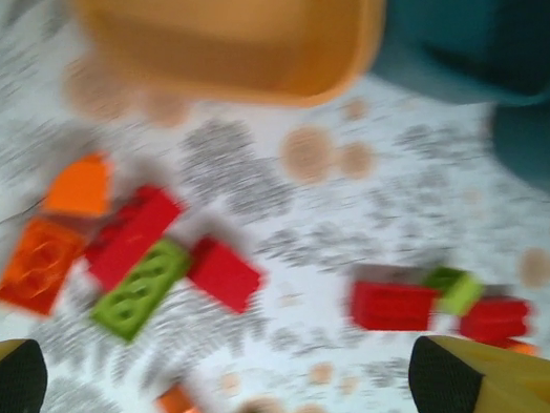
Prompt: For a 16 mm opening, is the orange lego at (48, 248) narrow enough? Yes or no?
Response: No.

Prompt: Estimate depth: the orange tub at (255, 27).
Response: It's 27.0 cm away.

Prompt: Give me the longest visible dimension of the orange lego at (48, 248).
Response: Maybe 4.8 cm.

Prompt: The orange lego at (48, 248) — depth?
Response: I'd say 22.1 cm.

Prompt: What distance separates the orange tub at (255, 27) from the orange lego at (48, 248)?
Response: approx 18.9 cm

